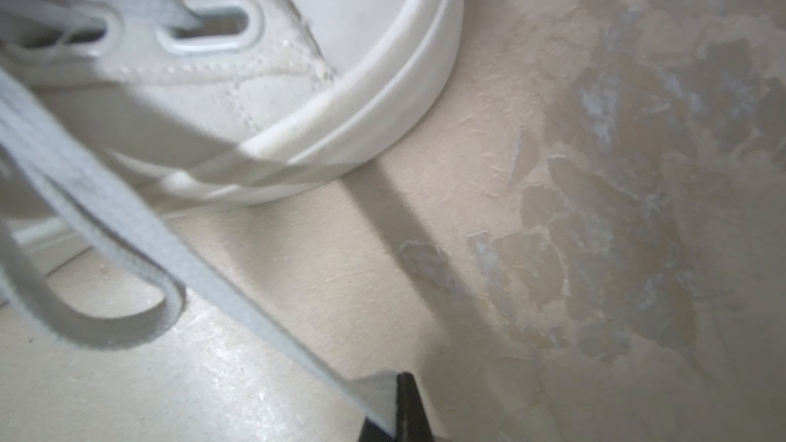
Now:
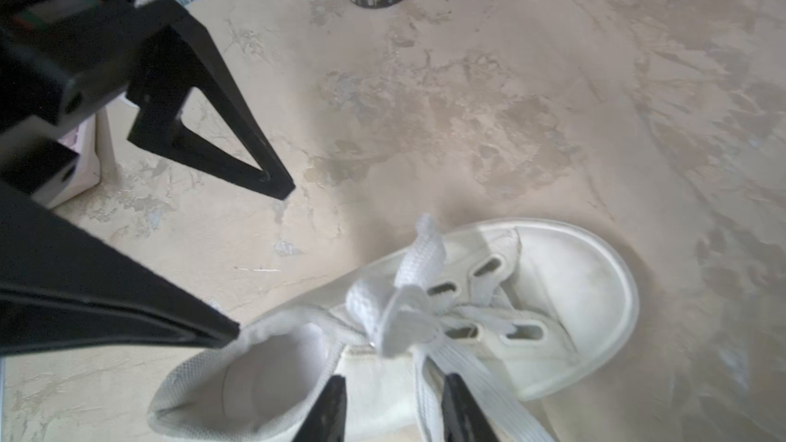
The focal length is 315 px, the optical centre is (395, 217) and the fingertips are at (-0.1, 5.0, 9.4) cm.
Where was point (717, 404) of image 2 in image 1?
[569, 166]
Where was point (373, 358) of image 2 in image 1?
out of view
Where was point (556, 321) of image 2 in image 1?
out of view
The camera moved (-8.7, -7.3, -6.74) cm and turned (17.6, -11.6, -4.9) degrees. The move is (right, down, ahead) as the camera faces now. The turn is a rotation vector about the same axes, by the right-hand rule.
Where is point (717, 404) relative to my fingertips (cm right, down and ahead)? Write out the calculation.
Match in image 1: (569, 166)
Lens distortion: small, but non-square pixels can throw off triangulation
Depth by eye ≈ 17.3 cm
Right of the camera ≈ 17.8 cm
Down from the camera ≈ 9.7 cm
From the fingertips = (right, down, depth) − fingertips = (17.8, 9.7, 17.3) − (-0.1, 5.0, 9.4) = (17.9, 4.7, 7.9) cm
Between the fingers? no
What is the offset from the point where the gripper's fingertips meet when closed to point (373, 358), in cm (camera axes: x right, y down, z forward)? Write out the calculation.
Match in image 1: out of view, so can't triangulate
Depth by eye ≈ 14.3 cm
Right of the camera ≈ -1.0 cm
Down from the camera ≈ 6.0 cm
From the fingertips = (right, down, depth) − fingertips = (-1.0, 6.0, 14.3) − (-0.1, 5.0, 9.4) = (-0.9, 1.0, 4.9) cm
Between the fingers? no
